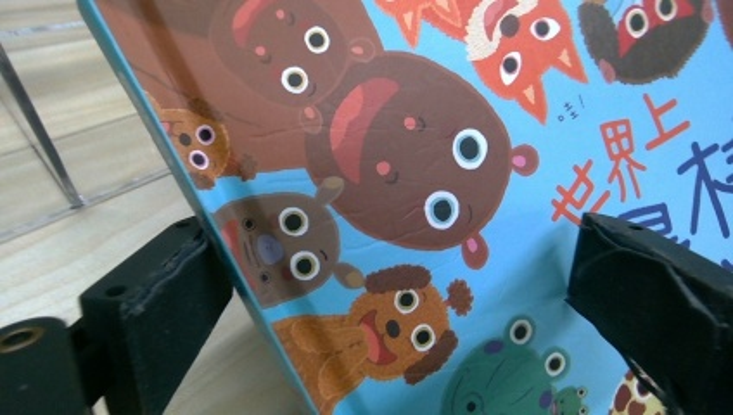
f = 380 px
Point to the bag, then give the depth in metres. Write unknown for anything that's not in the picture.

unknown

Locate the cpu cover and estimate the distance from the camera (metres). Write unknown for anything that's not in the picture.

unknown

How far is the spot at x=457, y=28 from where the picture was taken in metres?

0.089m.

What is the Euclidean distance between the spot at x=541, y=377 and the book located at x=415, y=173 in metres? Write unknown for anything that's not in the picture.

0.063m.

Is the cover located at x=398, y=260 more remote from the camera than the spot at x=28, y=204? True or false? Write unknown for anything that's not in the picture.

False.

What's the camera's distance to the spot at x=408, y=374 in metres?

0.089m.

